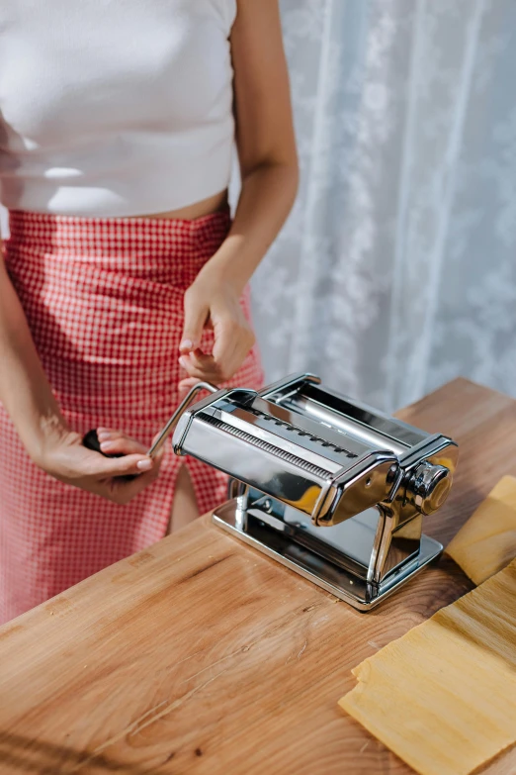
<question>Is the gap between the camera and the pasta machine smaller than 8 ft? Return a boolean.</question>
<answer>True</answer>
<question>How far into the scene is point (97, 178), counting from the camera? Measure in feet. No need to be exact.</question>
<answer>4 ft</answer>
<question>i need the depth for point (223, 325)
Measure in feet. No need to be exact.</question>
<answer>4 ft</answer>
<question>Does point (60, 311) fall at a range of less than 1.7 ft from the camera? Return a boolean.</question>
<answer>False</answer>
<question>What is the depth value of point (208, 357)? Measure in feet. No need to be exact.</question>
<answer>4 ft</answer>
